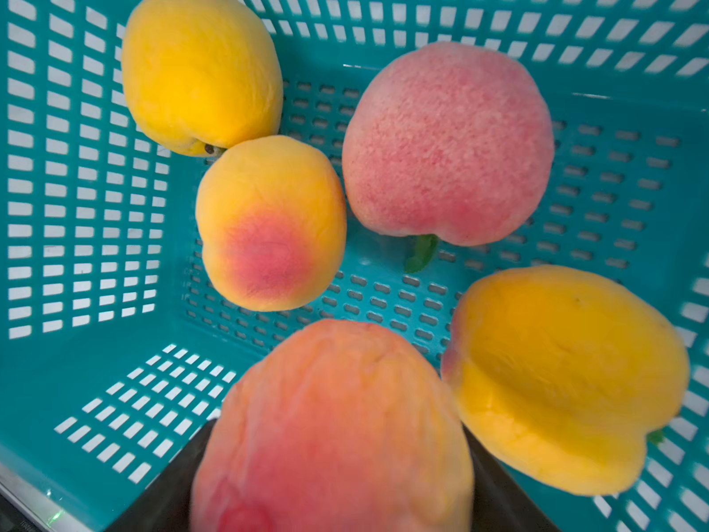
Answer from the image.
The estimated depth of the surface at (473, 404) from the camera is 5 in.
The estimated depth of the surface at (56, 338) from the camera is 6 in.
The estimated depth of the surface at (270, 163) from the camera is 5 in.
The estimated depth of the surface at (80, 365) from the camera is 7 in.
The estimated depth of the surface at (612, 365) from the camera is 4 in.
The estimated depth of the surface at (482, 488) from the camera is 3 in.
